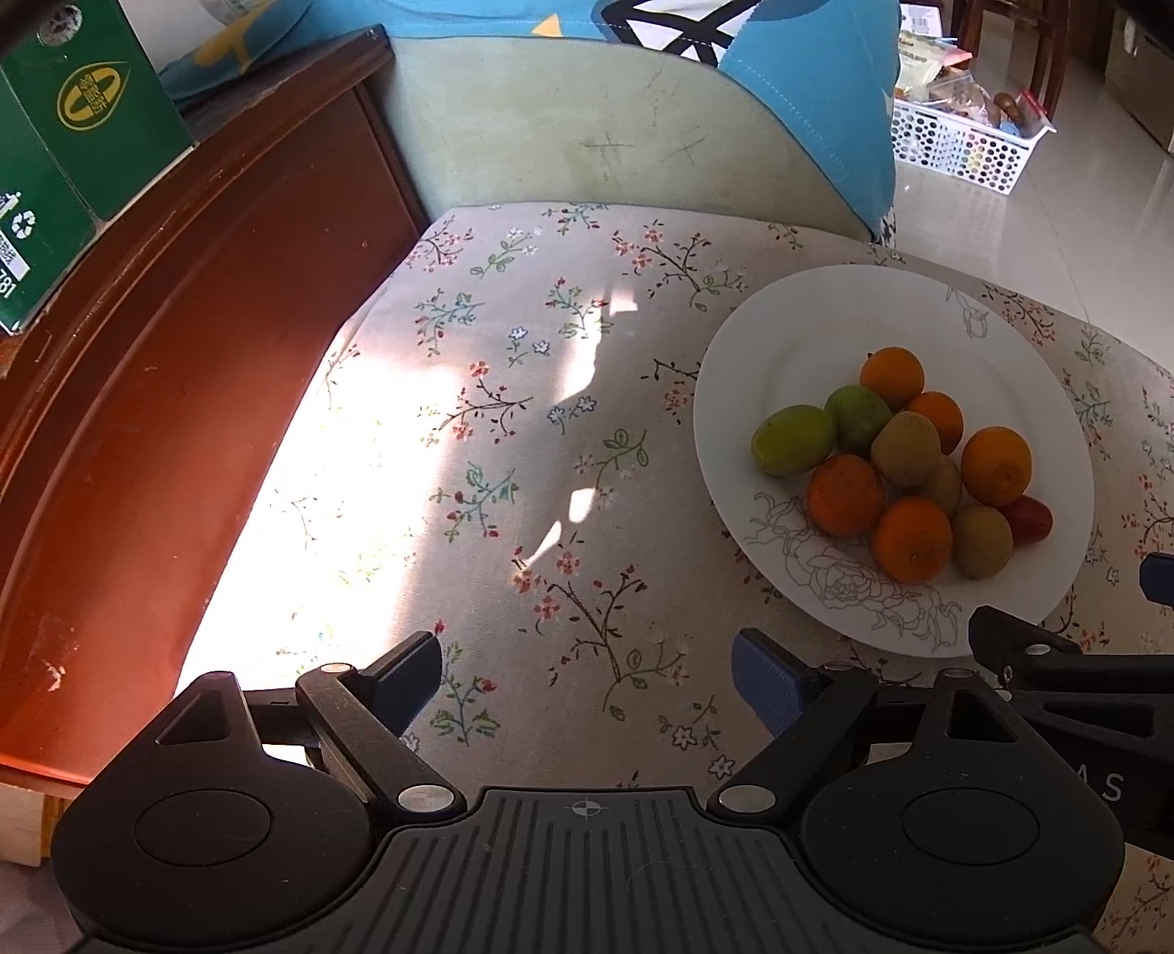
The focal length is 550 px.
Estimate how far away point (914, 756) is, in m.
0.06
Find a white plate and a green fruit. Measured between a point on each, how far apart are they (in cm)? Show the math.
White plate: pixel (800, 339), depth ≈ 24.6 cm
Green fruit: pixel (792, 442), depth ≈ 20.0 cm
Offset in the image plane ≈ 6.2 cm
Depth offset = 24.6 − 20.0 = 4.6 cm
Straight-line distance = √(offset in the image plane² + depth offset²) = √(6.2² + 4.6²) = 7.7 cm
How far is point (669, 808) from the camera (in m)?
0.06
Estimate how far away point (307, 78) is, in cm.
19.7
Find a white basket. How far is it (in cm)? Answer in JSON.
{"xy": [960, 147], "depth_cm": 73.5}
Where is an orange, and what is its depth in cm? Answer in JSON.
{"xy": [996, 459], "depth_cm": 17.0}
